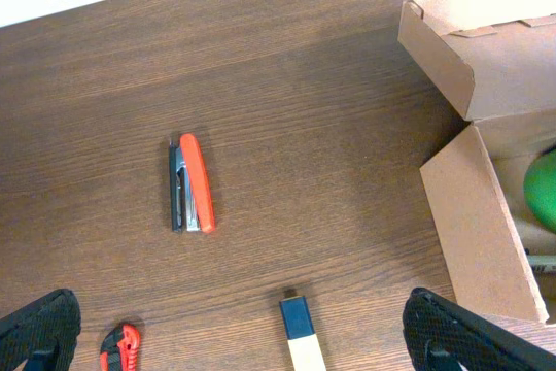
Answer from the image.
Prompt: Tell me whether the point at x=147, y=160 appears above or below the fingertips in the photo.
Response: above

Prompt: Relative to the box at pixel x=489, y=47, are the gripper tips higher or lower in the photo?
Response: lower

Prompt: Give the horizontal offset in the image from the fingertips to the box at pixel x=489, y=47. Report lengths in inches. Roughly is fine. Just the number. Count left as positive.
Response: -8

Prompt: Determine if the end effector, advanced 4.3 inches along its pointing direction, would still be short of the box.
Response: yep

